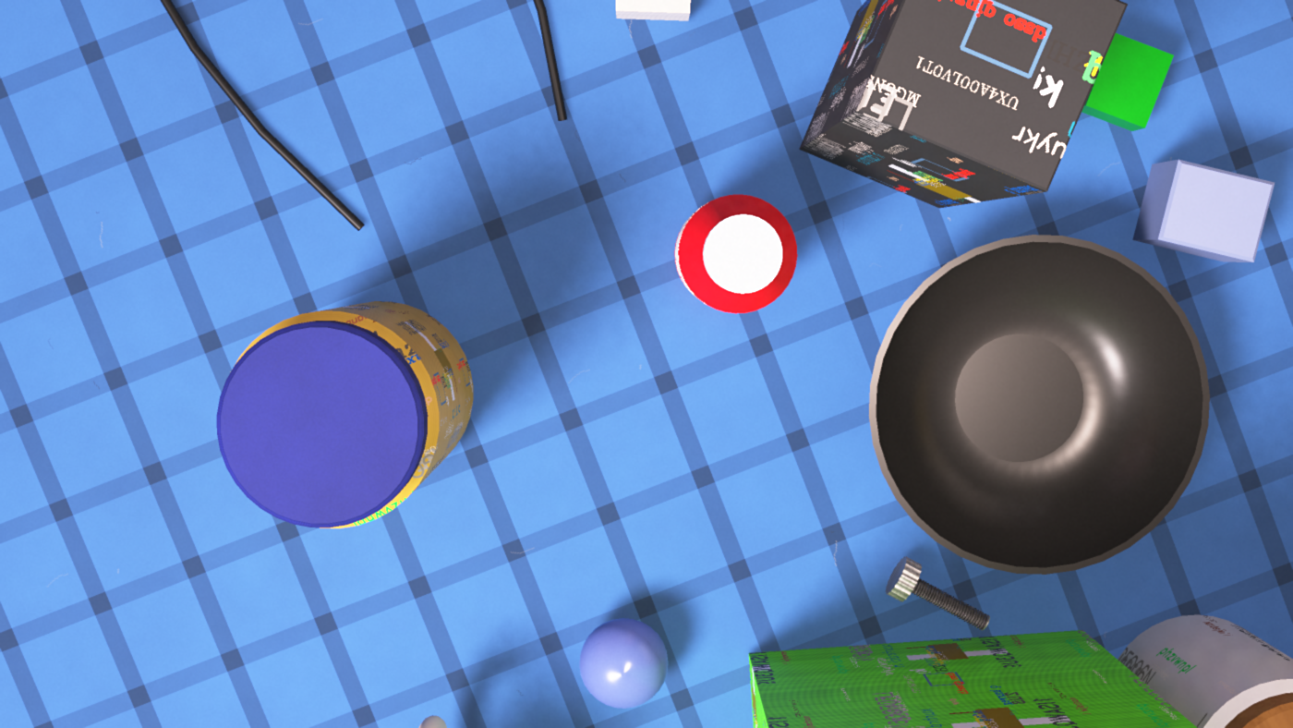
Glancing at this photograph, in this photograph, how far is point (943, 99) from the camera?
53.7 cm

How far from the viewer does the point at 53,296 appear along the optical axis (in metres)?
0.738

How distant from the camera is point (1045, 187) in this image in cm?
53.9

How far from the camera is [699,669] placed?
29.55 inches

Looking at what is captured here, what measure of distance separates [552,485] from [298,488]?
0.173 meters

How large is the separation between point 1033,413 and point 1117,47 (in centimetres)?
16.6

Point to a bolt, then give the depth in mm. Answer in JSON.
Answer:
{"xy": [912, 583], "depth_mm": 729}

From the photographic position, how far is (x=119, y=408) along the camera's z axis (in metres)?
0.742

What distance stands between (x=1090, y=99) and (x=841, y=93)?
0.150 meters

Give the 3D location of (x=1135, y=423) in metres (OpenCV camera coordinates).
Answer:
(0.220, 0.027, 0.731)

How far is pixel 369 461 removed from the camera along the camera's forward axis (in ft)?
1.945

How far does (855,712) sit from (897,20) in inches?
10.74

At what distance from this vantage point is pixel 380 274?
0.738 m

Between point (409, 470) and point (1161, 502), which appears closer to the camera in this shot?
point (409, 470)

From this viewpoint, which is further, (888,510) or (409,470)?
(888,510)

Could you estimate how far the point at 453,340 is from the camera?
723 millimetres

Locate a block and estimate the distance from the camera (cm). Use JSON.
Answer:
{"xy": [1128, 83], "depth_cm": 71.4}

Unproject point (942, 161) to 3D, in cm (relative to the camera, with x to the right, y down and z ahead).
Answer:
(10.4, -7.1, 57.2)
